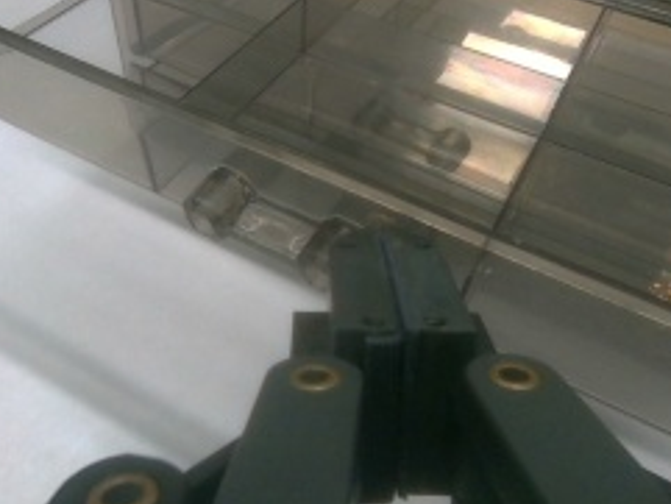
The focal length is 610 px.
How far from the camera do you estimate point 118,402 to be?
0.578ft

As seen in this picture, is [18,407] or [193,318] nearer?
[18,407]

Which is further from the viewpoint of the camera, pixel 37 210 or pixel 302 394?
pixel 37 210

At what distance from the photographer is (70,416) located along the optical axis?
0.565 ft

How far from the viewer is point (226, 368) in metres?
0.186

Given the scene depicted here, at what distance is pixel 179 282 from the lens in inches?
8.10

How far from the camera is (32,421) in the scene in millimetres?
171

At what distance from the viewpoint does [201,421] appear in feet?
0.572

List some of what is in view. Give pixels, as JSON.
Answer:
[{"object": "clear handle", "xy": [254, 215]}]

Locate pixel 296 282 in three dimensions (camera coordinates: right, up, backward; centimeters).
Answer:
(-1.3, -1.0, -20.9)

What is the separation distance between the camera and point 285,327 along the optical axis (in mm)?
197

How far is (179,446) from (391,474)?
0.350 feet

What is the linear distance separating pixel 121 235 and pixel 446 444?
6.68 inches

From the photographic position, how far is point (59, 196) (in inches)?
8.97

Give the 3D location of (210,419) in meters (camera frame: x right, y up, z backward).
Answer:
(-0.036, -0.048, -0.175)

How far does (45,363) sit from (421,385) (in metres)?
0.146
